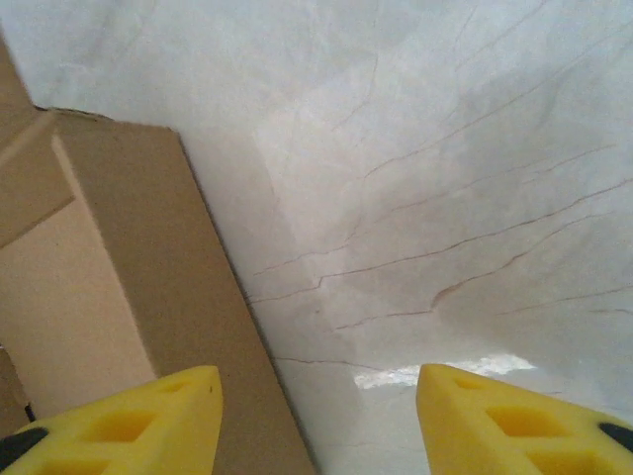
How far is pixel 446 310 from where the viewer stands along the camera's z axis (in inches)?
4.24

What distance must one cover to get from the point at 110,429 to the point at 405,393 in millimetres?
83

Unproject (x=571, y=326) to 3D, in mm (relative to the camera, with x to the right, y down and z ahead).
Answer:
(64, 21, 95)

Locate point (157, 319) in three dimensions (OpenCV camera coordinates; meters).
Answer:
(-0.042, 0.022, 0.105)

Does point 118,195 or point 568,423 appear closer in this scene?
point 568,423

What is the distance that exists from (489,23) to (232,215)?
90 mm

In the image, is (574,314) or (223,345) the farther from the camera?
(223,345)

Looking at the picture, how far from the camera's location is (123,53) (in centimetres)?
13.5

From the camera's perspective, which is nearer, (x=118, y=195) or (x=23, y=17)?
(x=118, y=195)

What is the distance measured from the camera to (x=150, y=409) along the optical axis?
7.1 cm

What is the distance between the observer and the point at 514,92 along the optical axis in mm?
88

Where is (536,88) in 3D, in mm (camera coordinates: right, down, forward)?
(50, -33, 85)

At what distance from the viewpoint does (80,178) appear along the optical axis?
0.10 metres

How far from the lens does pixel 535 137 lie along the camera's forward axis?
0.288ft

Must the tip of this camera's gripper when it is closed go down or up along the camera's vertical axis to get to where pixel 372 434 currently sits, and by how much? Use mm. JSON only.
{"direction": "down", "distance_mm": 31}

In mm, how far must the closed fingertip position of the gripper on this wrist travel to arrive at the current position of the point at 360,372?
37

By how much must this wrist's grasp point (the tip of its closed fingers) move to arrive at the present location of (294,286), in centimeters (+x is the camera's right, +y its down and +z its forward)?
(-0.7, -1.9, 3.6)

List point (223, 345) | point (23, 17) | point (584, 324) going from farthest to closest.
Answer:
point (23, 17), point (223, 345), point (584, 324)

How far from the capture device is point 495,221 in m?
0.10

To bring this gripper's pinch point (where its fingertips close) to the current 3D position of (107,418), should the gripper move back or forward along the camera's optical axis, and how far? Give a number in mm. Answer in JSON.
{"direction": "back", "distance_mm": 22}

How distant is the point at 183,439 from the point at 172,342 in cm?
3.9

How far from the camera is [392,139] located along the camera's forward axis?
10.2cm

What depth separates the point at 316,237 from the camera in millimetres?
120

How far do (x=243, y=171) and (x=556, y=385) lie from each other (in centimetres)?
10.7

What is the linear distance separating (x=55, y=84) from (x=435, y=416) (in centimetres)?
17.8

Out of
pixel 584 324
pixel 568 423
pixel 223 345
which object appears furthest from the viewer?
pixel 223 345
